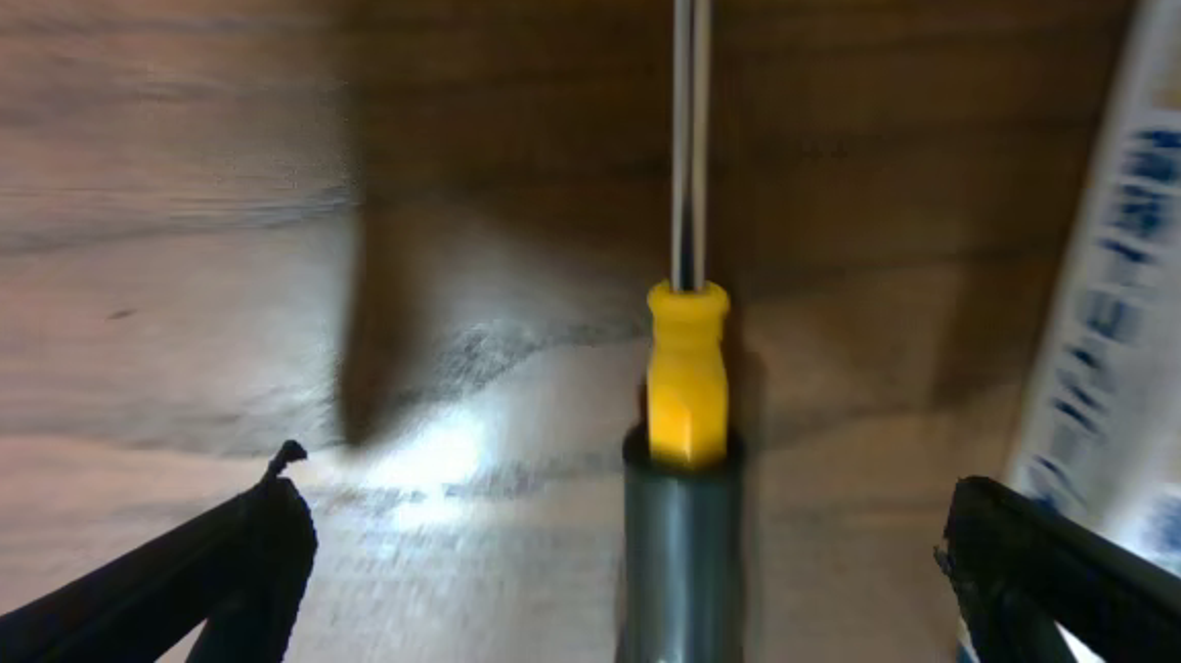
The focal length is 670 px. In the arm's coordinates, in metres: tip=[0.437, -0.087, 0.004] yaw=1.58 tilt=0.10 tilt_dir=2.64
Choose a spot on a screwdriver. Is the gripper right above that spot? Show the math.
Screwdriver: pixel (684, 459)
Where the gripper would land: (619, 516)
Gap right in the image ≈ 0.009 m
Gap up in the image ≈ 0.012 m
Image right, in the arm's axes = (cos(yaw), sin(yaw)) = (cos(1.58), sin(1.58)) = (-0.009, 1.000)
Image up, in the arm's axes = (-sin(yaw), cos(yaw)) = (-1.000, -0.009)
Move = gap right × image right + gap up × image up = 0.009 × (-0.009, 1.000) + 0.012 × (-1.000, -0.009) = (-0.012, 0.009) m
New position = tip + move = (0.437, -0.087) + (-0.012, 0.009) = (0.425, -0.078) m
Distance to move = √((-0.012)² + 0.009²) = 0.015 m
Lined up (within 0.02 m)? 0.015 < 0.02, so yes
